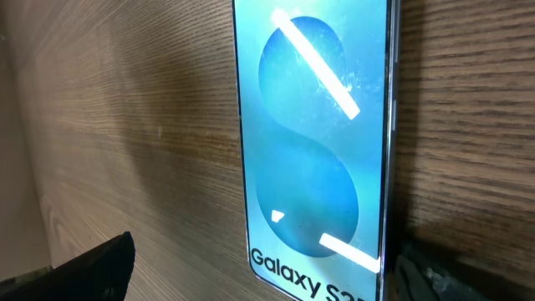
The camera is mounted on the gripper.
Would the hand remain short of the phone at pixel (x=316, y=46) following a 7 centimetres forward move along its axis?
No
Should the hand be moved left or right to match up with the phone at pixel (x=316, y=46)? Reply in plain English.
From the hand's current position, the phone at pixel (x=316, y=46) is to the right.
